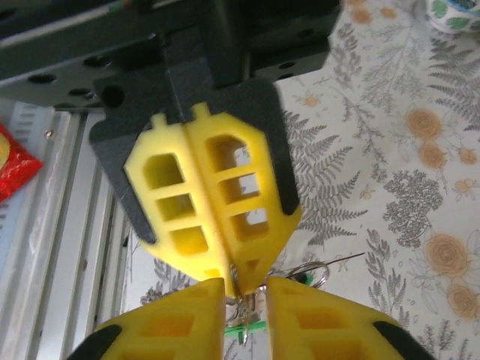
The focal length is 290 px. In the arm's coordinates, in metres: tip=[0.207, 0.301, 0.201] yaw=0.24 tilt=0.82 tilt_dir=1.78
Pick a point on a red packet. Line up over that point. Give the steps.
Red packet: at (19, 166)
Where the gripper would land: (245, 291)
Error right in the image ≈ -0.223 m
Error up in the image ≈ 0.125 m
Image right, in the arm's axes = (cos(yaw), sin(yaw)) = (cos(0.24), sin(0.24)) = (0.971, 0.238)
Image up, in the arm's axes = (-sin(yaw), cos(yaw)) = (-0.238, 0.971)
Move = error right · image right + error up · image up = -0.223 · (0.971, 0.238) + 0.125 · (-0.238, 0.971) = (-0.246, 0.068) m
Target = tip + move = (0.207, 0.301) + (-0.246, 0.068) = (-0.039, 0.369) m
Length of the move = √((-0.246)² + 0.068²) = 0.255 m
Lined up already (within 0.02 m)? 0.255 ≥ 0.02, so no
